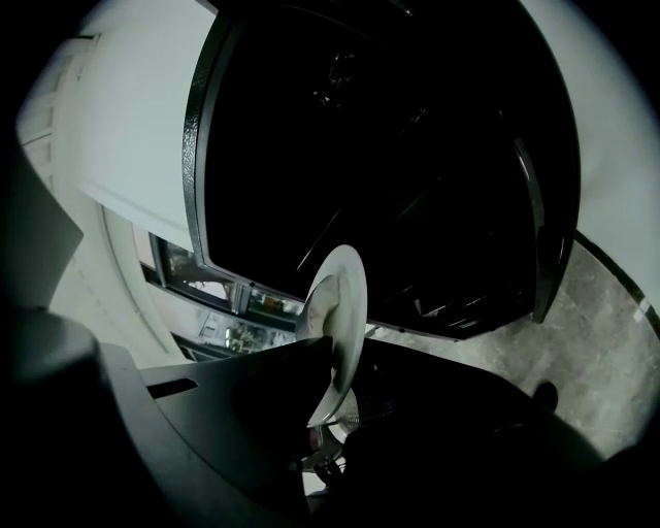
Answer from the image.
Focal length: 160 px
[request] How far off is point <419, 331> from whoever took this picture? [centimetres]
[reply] 42.3 centimetres
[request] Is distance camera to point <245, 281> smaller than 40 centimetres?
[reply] yep
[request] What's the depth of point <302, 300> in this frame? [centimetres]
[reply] 28.8 centimetres
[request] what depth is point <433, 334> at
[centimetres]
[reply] 45.9 centimetres
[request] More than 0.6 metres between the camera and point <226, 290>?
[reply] yep
